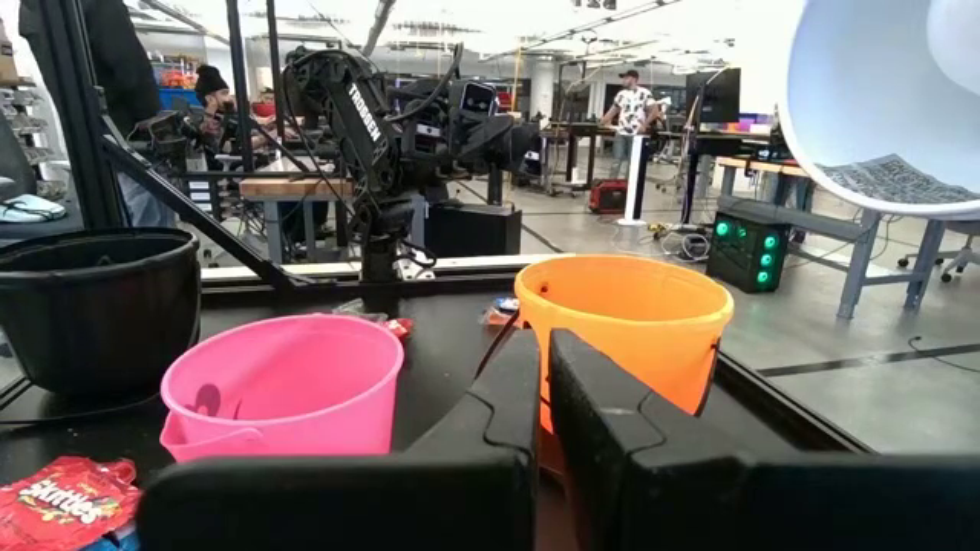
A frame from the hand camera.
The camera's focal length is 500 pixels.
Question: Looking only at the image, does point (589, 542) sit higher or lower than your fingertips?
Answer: Lower

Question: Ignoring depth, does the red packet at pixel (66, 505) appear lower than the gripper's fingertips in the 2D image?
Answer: Yes

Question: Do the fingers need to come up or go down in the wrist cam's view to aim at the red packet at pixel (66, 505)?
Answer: Down

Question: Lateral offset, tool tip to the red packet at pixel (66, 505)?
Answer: 27.6 centimetres left

